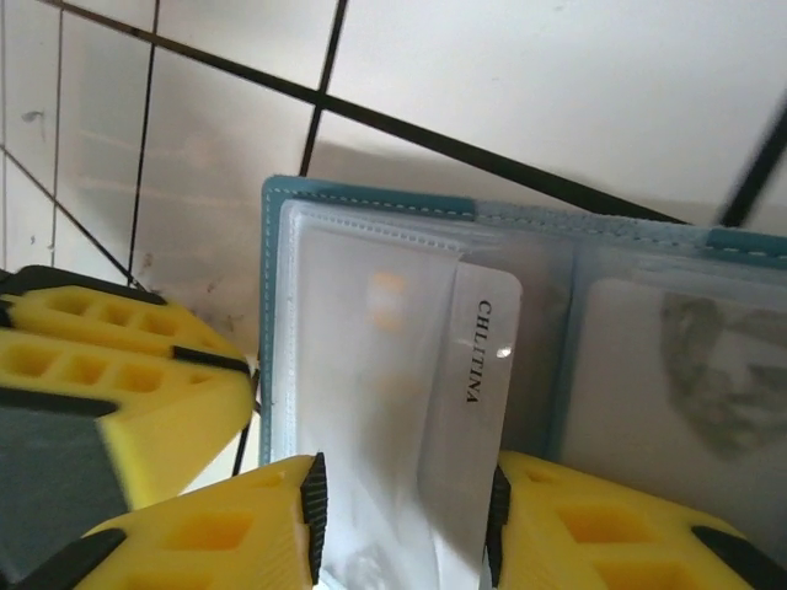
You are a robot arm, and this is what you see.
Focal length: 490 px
Q: Left/right offset of the white card seen at (480,369) with respect to the end effector?
A: 1.3 cm to the right.
